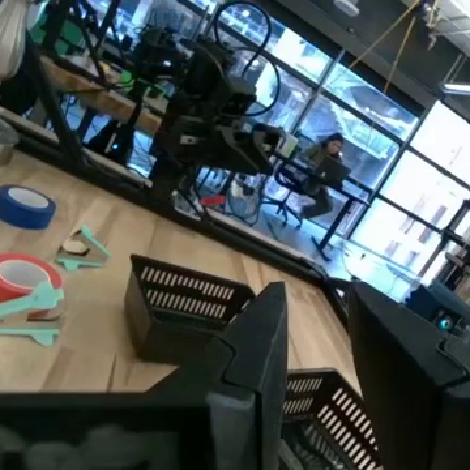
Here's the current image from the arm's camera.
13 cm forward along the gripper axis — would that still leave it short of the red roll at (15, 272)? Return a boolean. True
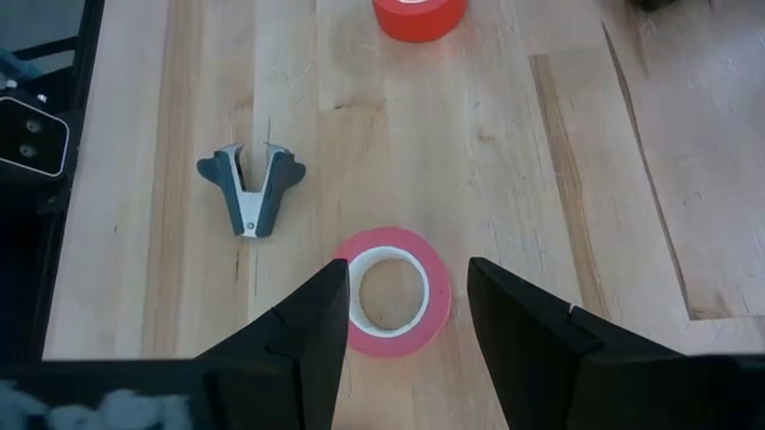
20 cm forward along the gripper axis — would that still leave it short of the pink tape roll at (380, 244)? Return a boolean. False
